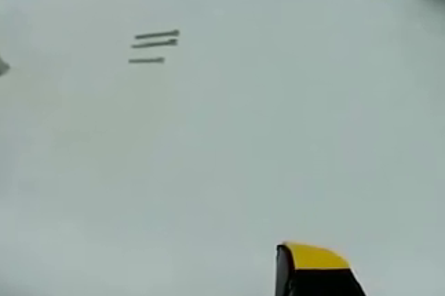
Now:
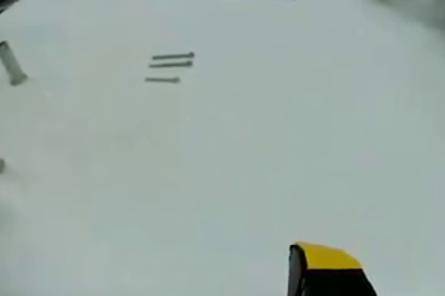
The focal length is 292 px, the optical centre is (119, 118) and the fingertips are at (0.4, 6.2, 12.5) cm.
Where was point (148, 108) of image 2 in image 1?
[132, 91]
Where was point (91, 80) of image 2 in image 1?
[73, 65]
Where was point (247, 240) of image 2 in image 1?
[237, 228]
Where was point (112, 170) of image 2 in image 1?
[98, 159]
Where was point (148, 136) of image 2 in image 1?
[133, 122]
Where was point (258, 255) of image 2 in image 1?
[249, 244]
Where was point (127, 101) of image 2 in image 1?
[110, 85]
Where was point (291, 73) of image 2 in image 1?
[281, 47]
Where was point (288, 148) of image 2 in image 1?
[280, 127]
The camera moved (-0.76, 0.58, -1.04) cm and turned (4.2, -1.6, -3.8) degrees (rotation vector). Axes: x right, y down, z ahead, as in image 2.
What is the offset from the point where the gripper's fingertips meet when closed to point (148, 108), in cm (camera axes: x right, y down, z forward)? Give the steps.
Match in image 1: (132, 91)
Lens distortion: small
Without the rotation = (132, 91) rotated by (-4.2, 1.6, 3.8) degrees = (141, 114)
Parallax in x = 141 − 148 = -7 px, too small to triangulate
Depth ≈ 29.4 cm
Right of the camera = (x − centre x) × depth ÷ focal length = (148 − 119) × 29.4 ÷ 292 = 2.9 cm
Down from the camera = (y − centre y) × depth ÷ focal length = (108 − 118) × 29.4 ÷ 292 = -1.0 cm
Offset = (right, down, depth) − fingertips = (2.9, -1.0, 29.4) − (0.4, 6.2, 12.5) = (2.5, -7.2, 16.9) cm
Between the fingers? no
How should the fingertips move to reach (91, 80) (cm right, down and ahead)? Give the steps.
Match in image 1: (73, 65)
Lens distortion: small
Without the rotation = (73, 65) rotated by (-4.2, 1.6, 3.8) degrees = (85, 84)
Parallax in x = 85 − 91 = -6 px, too small to triangulate
Depth ≈ 35.8 cm
Right of the camera = (x − centre x) × depth ÷ focal length = (91 − 119) × 35.8 ÷ 292 = -3.4 cm
Down from the camera = (y − centre y) × depth ÷ focal length = (80 − 118) × 35.8 ÷ 292 = -4.7 cm
Offset = (right, down, depth) − fingertips = (-3.4, -4.7, 35.8) − (0.4, 6.2, 12.5) = (-3.8, -10.9, 23.3) cm
Between the fingers? no
